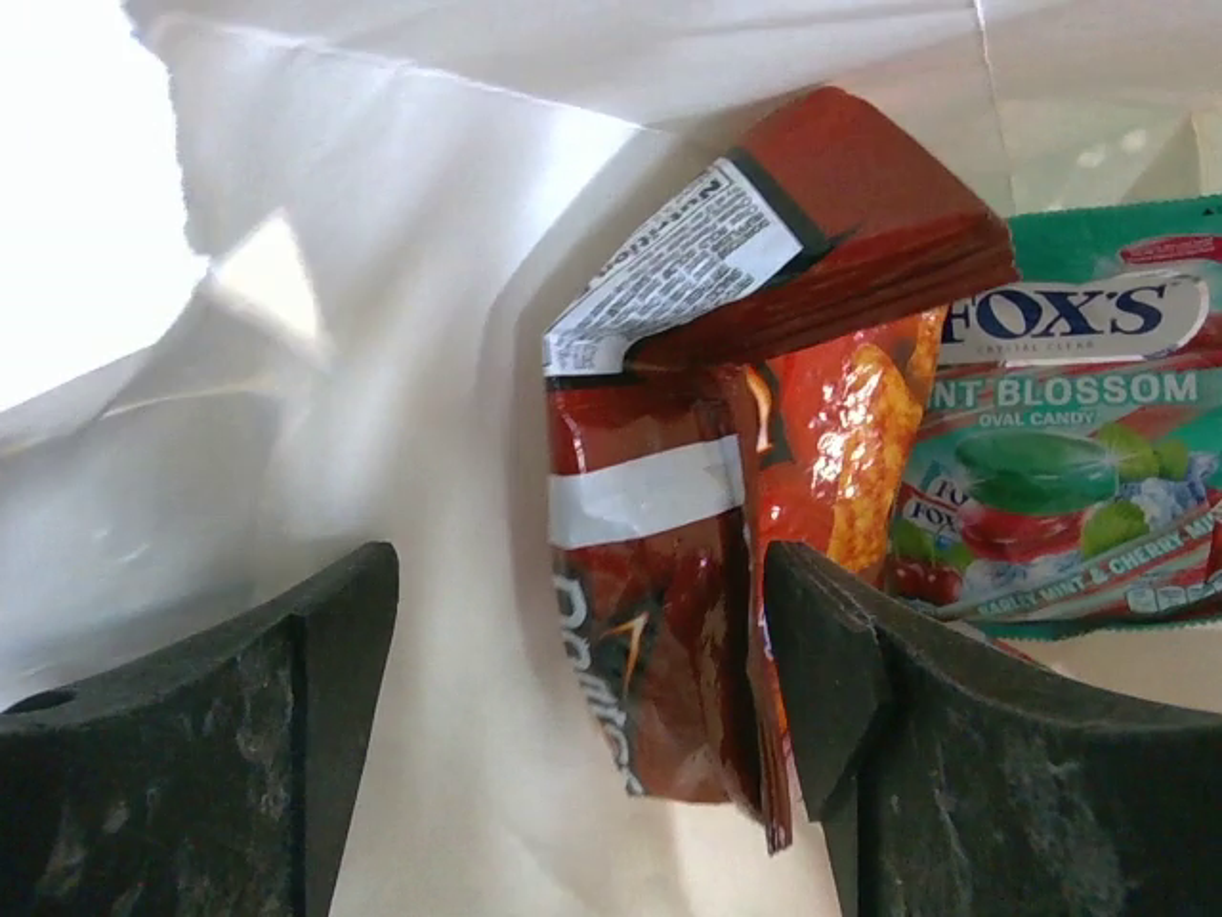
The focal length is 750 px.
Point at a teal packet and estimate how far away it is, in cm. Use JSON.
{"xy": [1058, 507], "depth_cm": 26.2}
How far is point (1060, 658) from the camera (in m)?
0.28
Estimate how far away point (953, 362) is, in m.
0.28
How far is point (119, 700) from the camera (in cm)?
7.4
